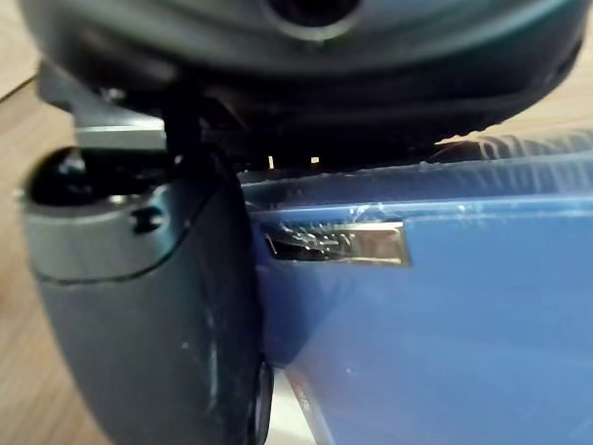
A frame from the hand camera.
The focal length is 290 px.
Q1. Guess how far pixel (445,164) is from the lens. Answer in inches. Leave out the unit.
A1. 2.9

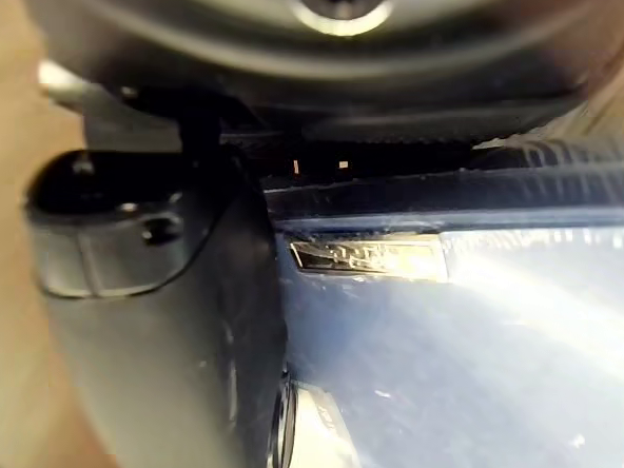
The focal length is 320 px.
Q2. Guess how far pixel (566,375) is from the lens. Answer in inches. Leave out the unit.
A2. 3.2

